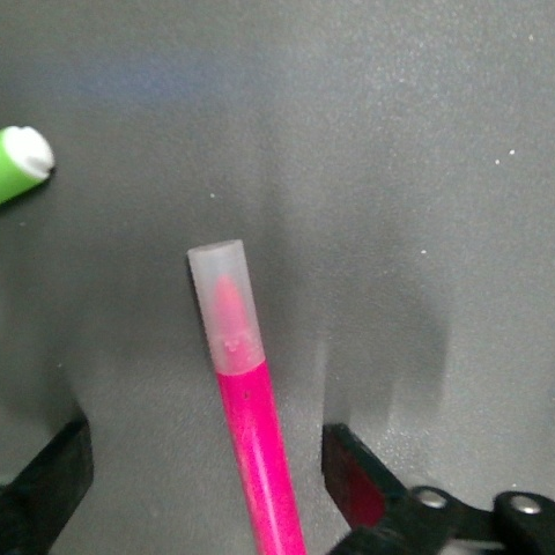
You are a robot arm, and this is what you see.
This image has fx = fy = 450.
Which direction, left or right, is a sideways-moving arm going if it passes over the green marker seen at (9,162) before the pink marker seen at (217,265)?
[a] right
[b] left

[a] right

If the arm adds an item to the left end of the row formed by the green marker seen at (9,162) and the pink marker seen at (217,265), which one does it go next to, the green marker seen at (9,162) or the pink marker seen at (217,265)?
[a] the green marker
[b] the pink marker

[a] the green marker

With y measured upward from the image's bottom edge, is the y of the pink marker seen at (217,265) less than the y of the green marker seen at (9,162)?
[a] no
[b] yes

[b] yes

